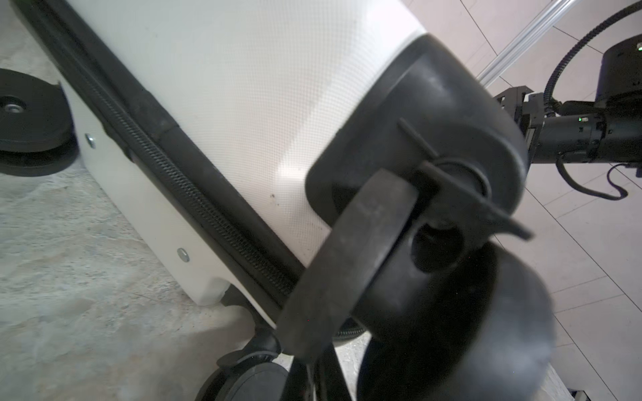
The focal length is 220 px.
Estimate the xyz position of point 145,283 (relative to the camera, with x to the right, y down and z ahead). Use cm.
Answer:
(-12.6, 5.0, 17.1)

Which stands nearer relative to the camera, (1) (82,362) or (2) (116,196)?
(1) (82,362)

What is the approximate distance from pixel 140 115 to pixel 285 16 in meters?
0.073

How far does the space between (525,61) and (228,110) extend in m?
0.904

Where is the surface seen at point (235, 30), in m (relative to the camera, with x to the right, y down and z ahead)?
(-0.025, -0.057, 0.075)

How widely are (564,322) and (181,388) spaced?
0.796m

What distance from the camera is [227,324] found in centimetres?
18.3

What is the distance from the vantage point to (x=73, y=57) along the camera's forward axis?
0.328 feet

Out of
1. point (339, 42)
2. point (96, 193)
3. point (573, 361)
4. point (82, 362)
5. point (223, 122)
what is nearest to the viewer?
point (339, 42)

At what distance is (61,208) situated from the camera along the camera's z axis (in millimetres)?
171

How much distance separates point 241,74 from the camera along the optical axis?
0.078 meters

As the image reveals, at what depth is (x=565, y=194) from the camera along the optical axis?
0.541 m

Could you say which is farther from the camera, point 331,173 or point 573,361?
point 573,361

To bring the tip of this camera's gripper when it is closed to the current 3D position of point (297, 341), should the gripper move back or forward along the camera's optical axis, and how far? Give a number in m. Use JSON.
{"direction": "back", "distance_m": 0.036}

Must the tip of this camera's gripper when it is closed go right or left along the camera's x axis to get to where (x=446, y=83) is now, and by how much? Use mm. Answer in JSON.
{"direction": "right", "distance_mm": 42}

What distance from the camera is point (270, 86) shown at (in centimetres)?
7.6

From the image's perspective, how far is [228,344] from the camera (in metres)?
0.176

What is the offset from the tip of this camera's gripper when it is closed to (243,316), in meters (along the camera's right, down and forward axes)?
(-0.057, 0.033, 0.099)

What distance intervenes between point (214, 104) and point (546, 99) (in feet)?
1.388

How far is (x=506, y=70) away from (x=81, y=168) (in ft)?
3.179

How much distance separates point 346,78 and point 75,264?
209 millimetres

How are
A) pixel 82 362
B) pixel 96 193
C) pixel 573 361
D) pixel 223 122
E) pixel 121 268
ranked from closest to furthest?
pixel 223 122
pixel 82 362
pixel 121 268
pixel 96 193
pixel 573 361

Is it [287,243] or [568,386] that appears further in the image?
[568,386]

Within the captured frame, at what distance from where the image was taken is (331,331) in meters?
0.057

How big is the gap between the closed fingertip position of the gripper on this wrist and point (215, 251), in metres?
0.054

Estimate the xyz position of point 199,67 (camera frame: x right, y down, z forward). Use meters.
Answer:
(-0.042, -0.051, 0.085)

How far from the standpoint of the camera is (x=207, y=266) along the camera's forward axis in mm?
139
